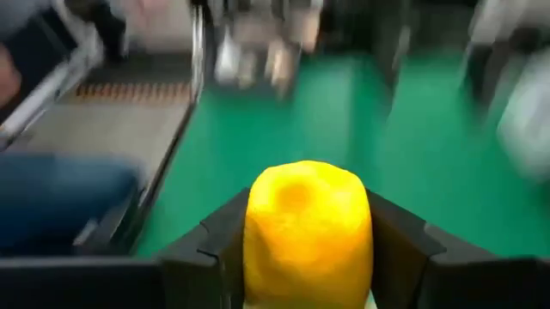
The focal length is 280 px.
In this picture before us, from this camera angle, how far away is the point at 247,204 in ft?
0.28

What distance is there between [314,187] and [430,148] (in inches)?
17.50

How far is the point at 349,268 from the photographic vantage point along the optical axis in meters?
0.07

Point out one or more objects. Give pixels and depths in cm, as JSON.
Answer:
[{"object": "yellow lemon", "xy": [305, 232], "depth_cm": 7.3}]

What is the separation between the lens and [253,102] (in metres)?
0.58

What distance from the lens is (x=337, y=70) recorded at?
62.7cm

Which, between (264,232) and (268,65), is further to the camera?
(268,65)

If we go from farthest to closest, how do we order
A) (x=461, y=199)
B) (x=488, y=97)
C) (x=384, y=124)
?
1. (x=384, y=124)
2. (x=461, y=199)
3. (x=488, y=97)

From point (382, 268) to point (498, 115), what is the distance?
0.54 m

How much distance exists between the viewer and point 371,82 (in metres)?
0.58

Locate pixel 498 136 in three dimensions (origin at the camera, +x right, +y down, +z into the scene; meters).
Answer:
(0.366, -0.029, 0.453)

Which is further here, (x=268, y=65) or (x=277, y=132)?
(x=268, y=65)

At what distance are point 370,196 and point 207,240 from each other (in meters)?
0.06

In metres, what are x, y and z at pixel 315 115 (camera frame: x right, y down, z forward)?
(0.076, -0.076, 0.536)

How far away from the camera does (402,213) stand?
80mm

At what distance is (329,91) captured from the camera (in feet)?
1.90

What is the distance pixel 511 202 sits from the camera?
373mm

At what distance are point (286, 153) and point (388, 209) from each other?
15.60 inches
